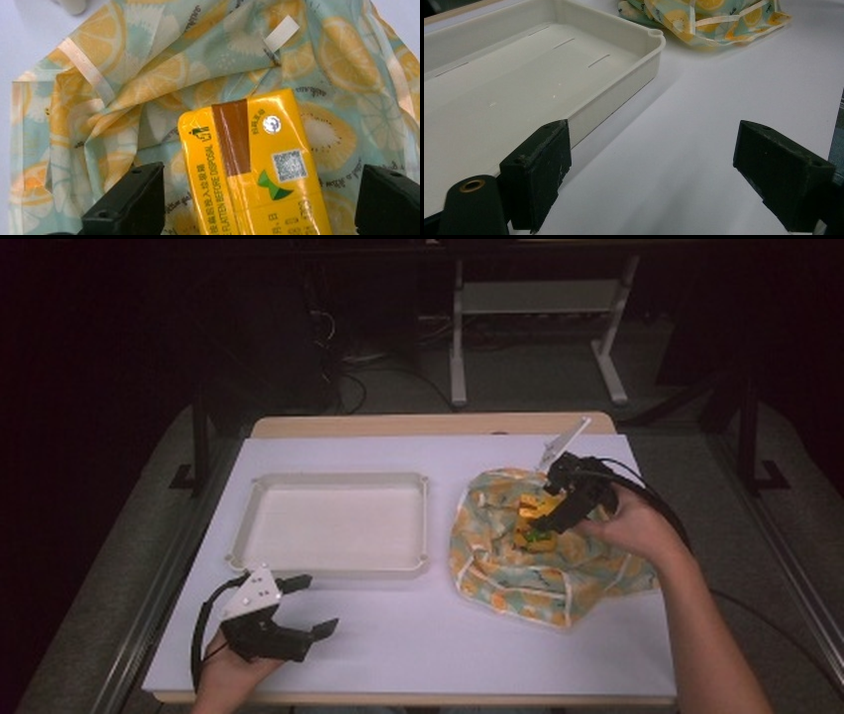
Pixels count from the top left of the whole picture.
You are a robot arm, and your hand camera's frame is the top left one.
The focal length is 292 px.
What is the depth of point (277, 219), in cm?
9.0
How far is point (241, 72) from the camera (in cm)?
18.8
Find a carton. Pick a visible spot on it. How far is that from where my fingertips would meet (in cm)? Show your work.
Where the fingertips would meet: at (255, 176), depth ≈ 11.2 cm
Carton: at (260, 199), depth ≈ 9.1 cm
Ahead = object depth - fingertip depth = 9.1 - 11.2 = -2.1 cm
Right of the fingertips ≈ 0.0 cm
Down from the fingertips ≈ 0.6 cm
Distance = √(ahead² + right² + down²) = √((-2.1)² + 0.0² + 0.6²) = 2.2 cm
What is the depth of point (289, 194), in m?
0.091
